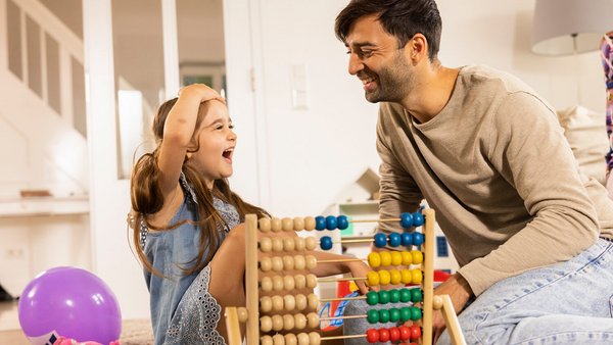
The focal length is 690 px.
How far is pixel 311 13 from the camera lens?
397cm

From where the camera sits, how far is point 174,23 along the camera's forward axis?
383 cm

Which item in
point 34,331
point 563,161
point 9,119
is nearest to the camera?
point 563,161

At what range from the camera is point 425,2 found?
1652 millimetres

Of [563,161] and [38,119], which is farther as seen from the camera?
[38,119]

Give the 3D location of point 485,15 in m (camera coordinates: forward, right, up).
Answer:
(4.15, 1.08, 0.94)

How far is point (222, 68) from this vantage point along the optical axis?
3.91 m

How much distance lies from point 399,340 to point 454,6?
10.3 ft

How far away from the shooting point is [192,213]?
1854 mm

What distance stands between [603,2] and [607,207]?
2347 mm

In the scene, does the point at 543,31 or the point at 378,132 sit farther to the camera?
the point at 543,31

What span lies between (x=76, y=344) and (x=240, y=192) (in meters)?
1.60

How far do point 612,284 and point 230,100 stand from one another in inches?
108

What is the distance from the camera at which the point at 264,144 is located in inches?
153

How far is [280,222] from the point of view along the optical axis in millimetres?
1236

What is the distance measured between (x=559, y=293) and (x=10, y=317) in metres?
3.54

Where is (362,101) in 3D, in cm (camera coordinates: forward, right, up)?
(401, 32, 41)

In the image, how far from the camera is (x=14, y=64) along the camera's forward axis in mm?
5051

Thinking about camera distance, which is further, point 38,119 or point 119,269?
point 38,119

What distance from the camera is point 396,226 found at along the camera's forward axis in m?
1.82

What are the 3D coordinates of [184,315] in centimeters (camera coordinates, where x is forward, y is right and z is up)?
(159, -28, -33)

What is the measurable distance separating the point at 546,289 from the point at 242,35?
2879mm

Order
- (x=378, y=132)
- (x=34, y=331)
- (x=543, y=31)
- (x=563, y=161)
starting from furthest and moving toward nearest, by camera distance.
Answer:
(x=543, y=31)
(x=34, y=331)
(x=378, y=132)
(x=563, y=161)
